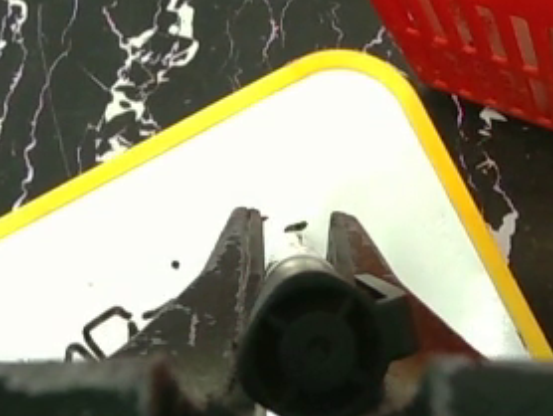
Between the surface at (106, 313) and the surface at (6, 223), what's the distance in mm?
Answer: 41 mm
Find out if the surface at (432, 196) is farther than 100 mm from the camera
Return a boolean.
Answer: true
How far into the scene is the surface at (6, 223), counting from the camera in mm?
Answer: 241 mm
